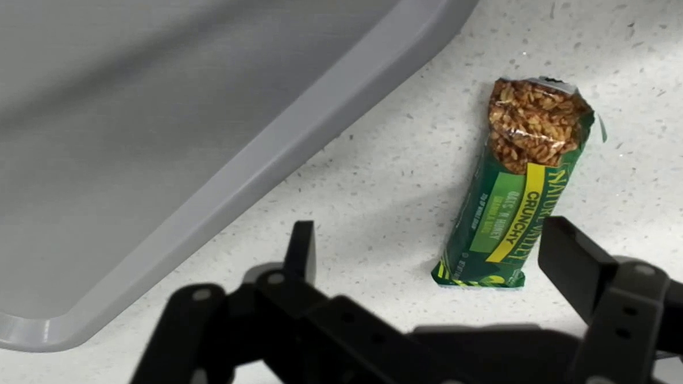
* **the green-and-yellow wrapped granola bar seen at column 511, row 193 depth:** 19.8 centimetres
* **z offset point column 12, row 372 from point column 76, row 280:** 9.1 centimetres
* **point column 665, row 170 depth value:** 21.6 centimetres
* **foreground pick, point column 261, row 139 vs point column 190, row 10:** Point column 190, row 10
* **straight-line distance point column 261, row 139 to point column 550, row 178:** 13.6 centimetres
